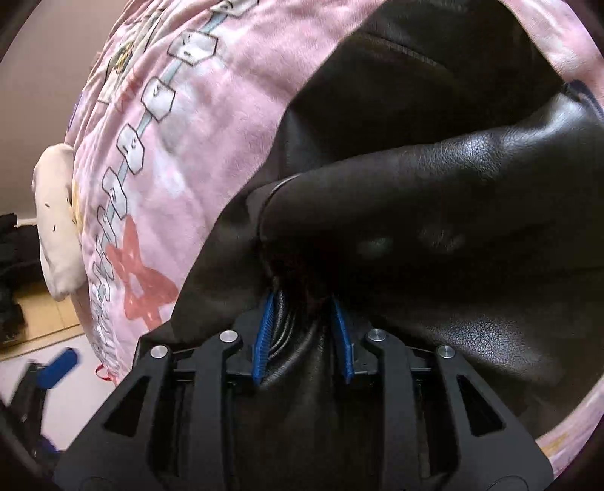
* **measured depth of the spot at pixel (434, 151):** 6 cm
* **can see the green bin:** no
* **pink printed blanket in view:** yes
